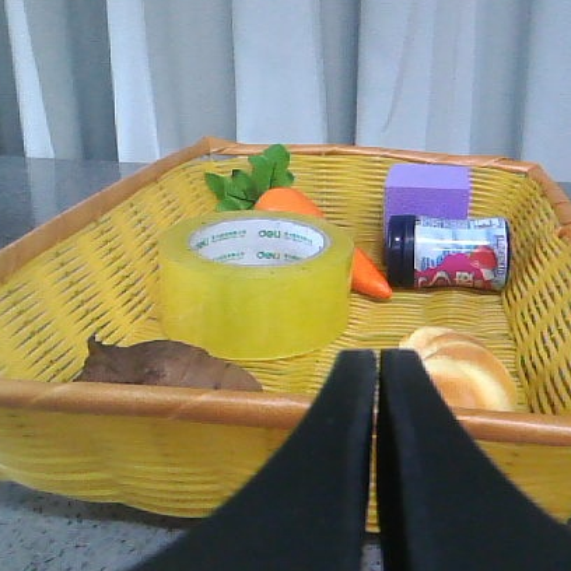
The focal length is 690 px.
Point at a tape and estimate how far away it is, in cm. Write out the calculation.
Pixel: (255, 283)
Edges: (160, 285), (349, 285)
Size in the image = 349 − 160 = 189 px
Physical size ≈ 10.2 cm
Depth = focal length × physical size / size in the image = 690 × 10.2 / 189 = 37.2 cm
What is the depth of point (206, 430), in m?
0.214
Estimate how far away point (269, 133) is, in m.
0.756
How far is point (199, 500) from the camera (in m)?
0.244
